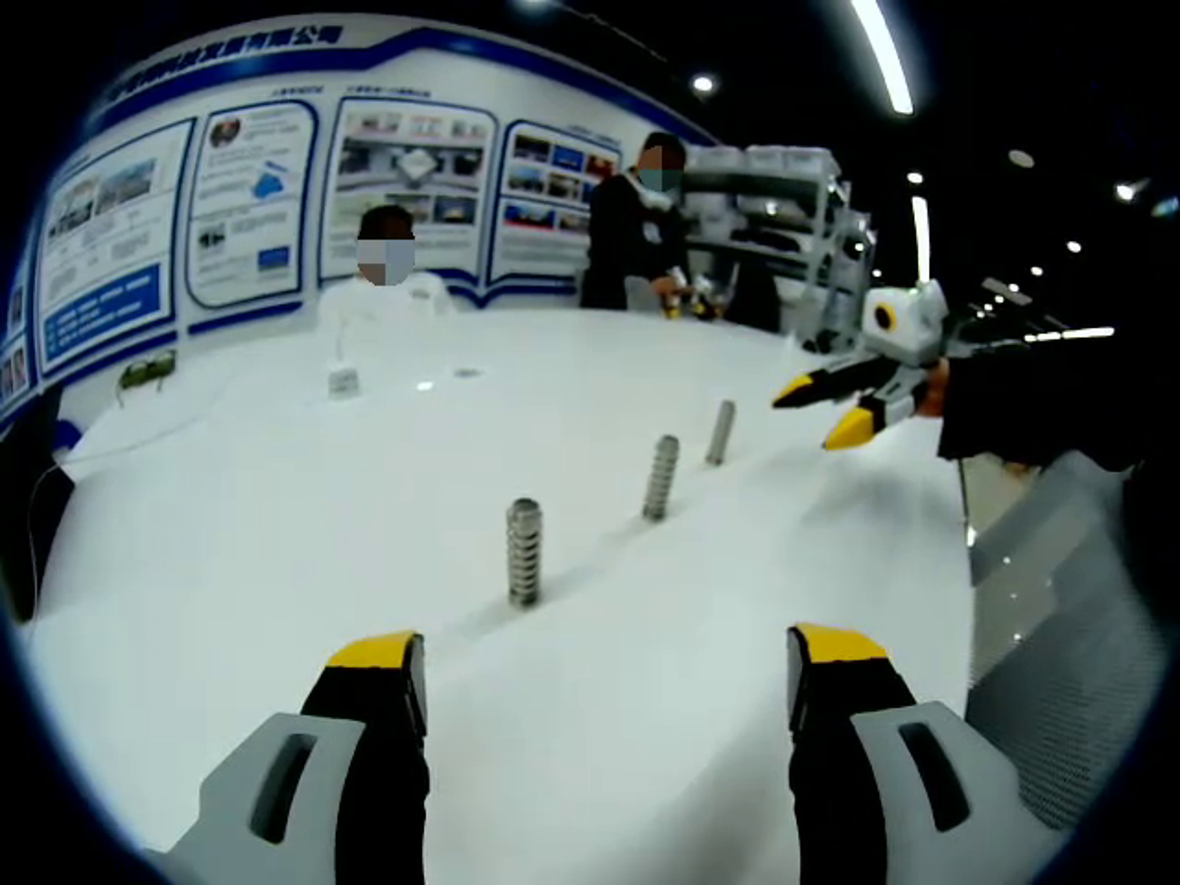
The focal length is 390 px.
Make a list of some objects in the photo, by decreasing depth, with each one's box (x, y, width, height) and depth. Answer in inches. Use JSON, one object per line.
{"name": "grey metal shelf", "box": [743, 210, 92, 28], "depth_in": 118.5}
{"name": "small white box", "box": [684, 192, 46, 26], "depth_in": 111.6}
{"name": "grey metal shelf", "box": [680, 170, 146, 31], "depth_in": 96.5}
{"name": "small white box", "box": [693, 146, 52, 25], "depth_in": 82.1}
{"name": "blue white poster", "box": [489, 122, 131, 162], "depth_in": 78.8}
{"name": "small white box", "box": [745, 146, 46, 29], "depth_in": 72.6}
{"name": "blue white poster", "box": [321, 98, 175, 184], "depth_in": 58.6}
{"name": "small white box", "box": [328, 363, 32, 37], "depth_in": 14.0}
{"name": "silver metal spring", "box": [706, 400, 30, 66], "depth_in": 12.6}
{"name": "silver metal spring", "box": [642, 435, 36, 87], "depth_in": 9.8}
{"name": "silver metal spring", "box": [507, 498, 35, 109], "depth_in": 6.1}

